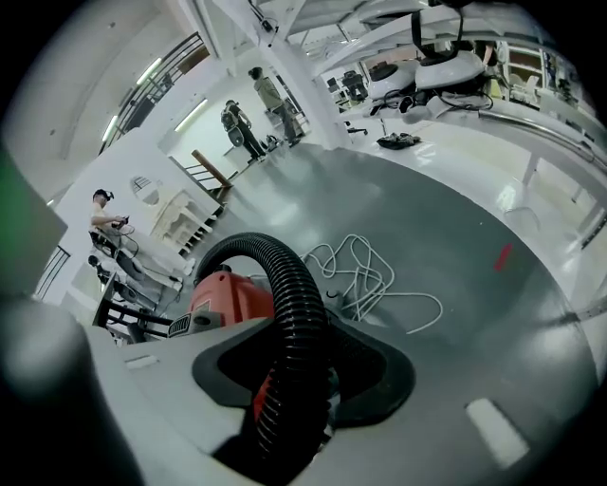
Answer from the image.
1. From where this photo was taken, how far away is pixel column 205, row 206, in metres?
2.132
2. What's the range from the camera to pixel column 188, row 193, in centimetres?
188.7
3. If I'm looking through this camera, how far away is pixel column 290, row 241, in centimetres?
86.7
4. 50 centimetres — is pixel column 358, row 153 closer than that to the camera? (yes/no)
No.
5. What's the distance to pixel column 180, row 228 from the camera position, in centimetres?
189.5
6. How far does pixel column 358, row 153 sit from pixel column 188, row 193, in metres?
2.464
